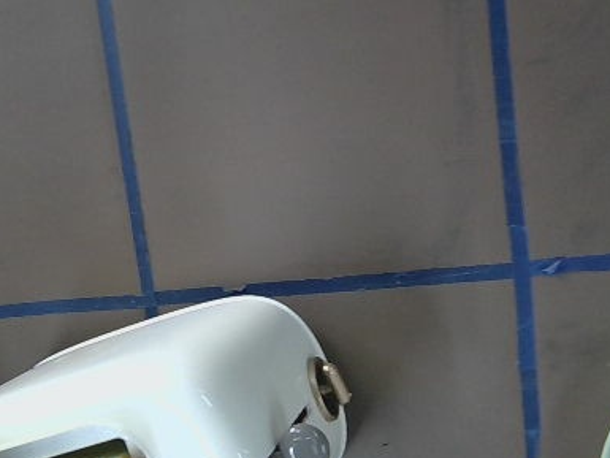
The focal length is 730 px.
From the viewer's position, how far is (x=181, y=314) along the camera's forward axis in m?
0.472

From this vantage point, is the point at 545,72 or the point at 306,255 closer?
the point at 545,72

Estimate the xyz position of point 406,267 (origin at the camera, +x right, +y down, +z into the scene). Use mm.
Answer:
(63, 24, 458)

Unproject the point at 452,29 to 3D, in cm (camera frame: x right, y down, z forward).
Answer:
(8.5, -11.5, 43.5)

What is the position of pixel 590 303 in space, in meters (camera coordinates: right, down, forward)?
(0.169, 0.044, 0.436)

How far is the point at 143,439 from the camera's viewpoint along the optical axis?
33.1cm

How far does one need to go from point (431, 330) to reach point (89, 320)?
0.781 ft

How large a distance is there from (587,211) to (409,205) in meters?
0.102

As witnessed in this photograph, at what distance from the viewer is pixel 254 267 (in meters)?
0.481

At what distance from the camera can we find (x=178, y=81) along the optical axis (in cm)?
47.6

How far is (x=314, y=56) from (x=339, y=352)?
0.188 m

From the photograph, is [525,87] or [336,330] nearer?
[525,87]

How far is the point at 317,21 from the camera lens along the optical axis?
1.481ft

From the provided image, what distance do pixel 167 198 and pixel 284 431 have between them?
195mm

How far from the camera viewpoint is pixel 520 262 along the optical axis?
1.451 ft

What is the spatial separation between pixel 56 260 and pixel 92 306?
4.2cm

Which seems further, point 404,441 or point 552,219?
point 404,441

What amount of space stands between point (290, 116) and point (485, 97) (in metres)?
0.117

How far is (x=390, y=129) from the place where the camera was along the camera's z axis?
1.476ft

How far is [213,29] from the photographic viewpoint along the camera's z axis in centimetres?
46.6

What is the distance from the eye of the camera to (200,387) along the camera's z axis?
33.4cm
